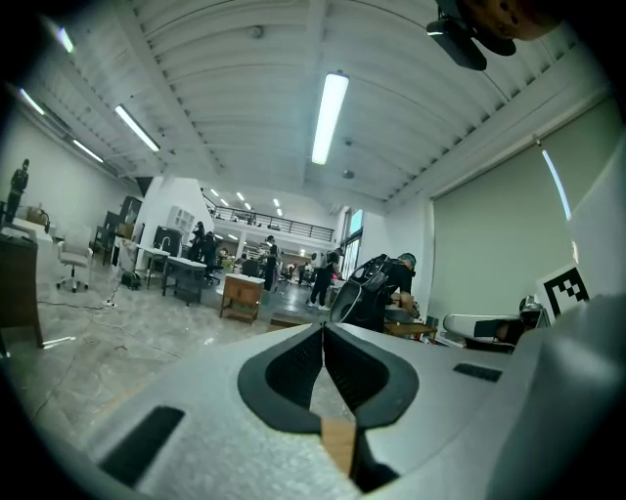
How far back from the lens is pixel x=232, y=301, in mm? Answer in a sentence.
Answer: The camera is separated from pixel x=232, y=301 by 2450 millimeters.
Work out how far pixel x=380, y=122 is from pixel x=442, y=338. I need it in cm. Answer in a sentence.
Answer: Between pixel x=380, y=122 and pixel x=442, y=338, the distance is 286 centimeters.
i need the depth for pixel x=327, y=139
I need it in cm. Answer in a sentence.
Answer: The distance between the lens and pixel x=327, y=139 is 141 centimeters.
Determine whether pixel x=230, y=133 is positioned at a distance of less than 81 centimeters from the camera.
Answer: no
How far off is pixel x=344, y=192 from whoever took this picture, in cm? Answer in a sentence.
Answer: The distance from the camera to pixel x=344, y=192 is 295 centimeters.
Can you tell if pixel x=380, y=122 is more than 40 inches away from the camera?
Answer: yes
